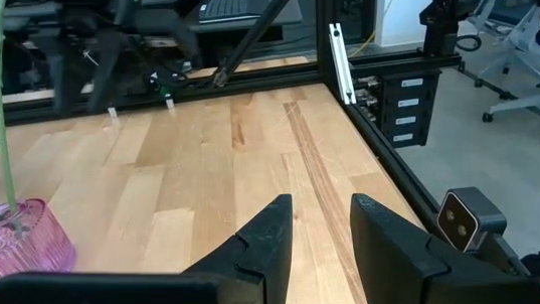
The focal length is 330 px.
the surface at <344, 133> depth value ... 49.5 cm
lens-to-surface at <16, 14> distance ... 31.5 cm
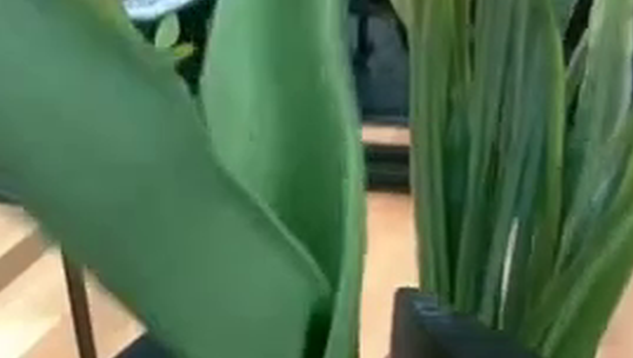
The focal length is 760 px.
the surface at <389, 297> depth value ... 51.7 cm
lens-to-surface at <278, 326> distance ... 9.0 cm
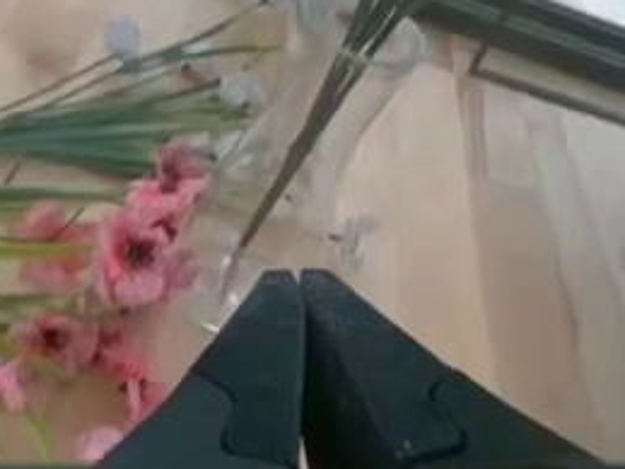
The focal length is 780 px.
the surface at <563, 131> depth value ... 55.3 cm
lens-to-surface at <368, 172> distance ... 44.3 cm
